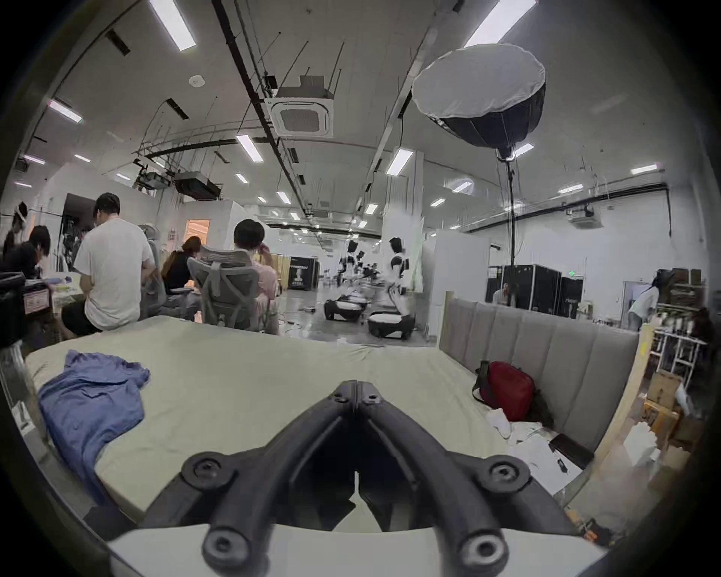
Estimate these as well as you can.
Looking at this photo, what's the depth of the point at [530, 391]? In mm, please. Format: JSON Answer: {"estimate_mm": 493}
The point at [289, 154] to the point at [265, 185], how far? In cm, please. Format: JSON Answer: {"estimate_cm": 155.8}
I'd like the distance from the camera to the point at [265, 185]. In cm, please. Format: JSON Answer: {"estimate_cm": 706.1}
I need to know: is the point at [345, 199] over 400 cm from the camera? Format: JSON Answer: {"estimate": true}
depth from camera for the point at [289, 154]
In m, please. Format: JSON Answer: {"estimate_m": 6.331}
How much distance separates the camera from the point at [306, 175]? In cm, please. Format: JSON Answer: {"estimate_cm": 733.8}
